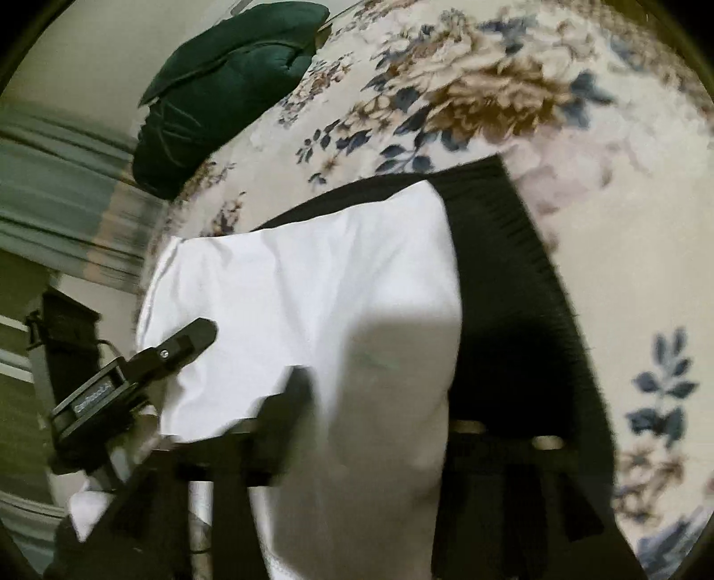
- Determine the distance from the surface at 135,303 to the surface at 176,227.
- about 70.1 cm
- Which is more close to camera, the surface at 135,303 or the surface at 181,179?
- the surface at 181,179
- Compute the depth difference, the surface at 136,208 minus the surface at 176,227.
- about 34.1 cm
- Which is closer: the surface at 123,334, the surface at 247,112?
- the surface at 247,112
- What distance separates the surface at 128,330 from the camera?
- about 111.3 cm
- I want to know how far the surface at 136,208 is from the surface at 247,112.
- about 118.9 cm
